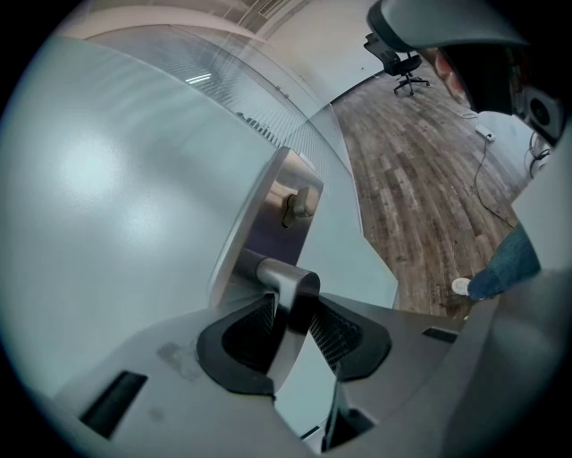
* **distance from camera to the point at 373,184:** 118.2 cm
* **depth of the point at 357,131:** 172.6 cm
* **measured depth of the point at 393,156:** 111.3 cm
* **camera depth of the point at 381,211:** 101.9 cm
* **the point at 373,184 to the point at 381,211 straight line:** 33.9 cm
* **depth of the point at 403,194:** 91.7 cm
